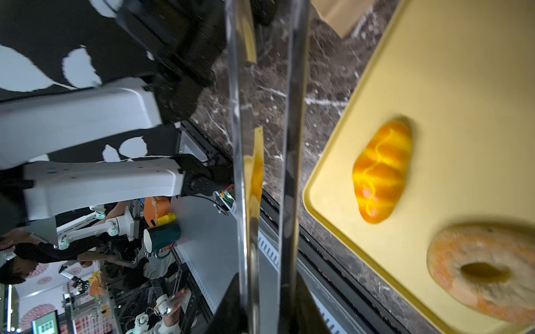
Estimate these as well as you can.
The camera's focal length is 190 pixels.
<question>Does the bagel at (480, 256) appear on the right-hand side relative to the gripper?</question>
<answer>yes</answer>
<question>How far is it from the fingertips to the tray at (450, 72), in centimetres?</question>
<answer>28.3 cm</answer>
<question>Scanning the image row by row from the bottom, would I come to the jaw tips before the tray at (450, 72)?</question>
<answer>yes</answer>
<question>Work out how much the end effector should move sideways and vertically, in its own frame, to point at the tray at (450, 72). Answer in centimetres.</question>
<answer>20.6 cm to the right, then 8.7 cm up</answer>
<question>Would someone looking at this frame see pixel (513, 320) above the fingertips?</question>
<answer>no</answer>
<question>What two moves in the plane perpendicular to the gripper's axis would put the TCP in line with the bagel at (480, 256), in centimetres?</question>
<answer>21.5 cm to the right, then 6.7 cm down</answer>
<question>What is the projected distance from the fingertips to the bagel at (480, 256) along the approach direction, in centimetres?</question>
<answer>7.1 cm</answer>
